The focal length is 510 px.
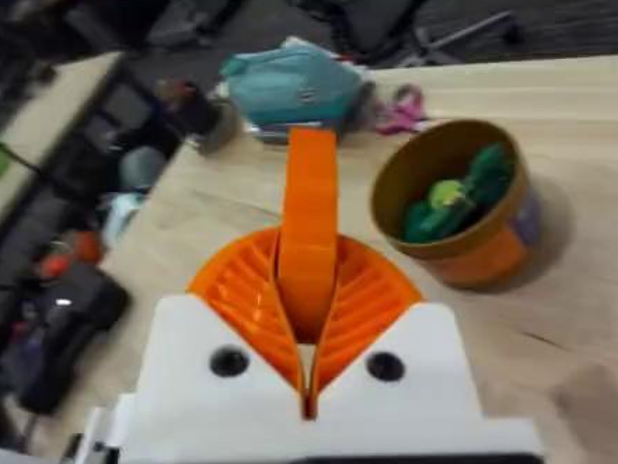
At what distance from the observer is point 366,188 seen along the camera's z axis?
689 millimetres

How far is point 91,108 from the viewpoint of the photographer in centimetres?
203.2

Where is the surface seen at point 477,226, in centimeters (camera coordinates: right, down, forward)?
(13.2, -0.4, 40.9)

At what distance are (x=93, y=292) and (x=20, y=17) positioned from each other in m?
3.608

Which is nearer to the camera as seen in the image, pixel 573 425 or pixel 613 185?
pixel 573 425

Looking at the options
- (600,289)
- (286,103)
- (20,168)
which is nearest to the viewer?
(600,289)

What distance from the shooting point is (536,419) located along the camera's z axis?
40.8cm

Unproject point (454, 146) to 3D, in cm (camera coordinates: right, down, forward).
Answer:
(14.1, -8.3, 50.3)

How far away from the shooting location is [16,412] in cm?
82.9

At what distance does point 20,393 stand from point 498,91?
0.813 metres

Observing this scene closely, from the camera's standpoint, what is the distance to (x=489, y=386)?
44.3 cm

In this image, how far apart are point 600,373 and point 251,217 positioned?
52.6cm

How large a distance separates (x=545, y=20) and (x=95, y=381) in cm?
207.8

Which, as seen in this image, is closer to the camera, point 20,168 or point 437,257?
point 437,257

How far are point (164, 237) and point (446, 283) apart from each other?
57.1 cm

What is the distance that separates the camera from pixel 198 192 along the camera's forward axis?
95.0cm

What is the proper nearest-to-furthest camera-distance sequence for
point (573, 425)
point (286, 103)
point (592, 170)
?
point (573, 425) → point (592, 170) → point (286, 103)

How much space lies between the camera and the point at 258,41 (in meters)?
3.430

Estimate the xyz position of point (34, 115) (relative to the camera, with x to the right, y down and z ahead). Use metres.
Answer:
(-1.324, -0.562, 2.421)

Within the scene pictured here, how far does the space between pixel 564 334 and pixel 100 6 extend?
14.791 ft

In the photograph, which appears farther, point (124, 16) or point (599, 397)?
point (124, 16)

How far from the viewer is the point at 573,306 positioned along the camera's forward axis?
1.457 feet

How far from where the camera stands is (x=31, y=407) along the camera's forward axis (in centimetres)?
77.3
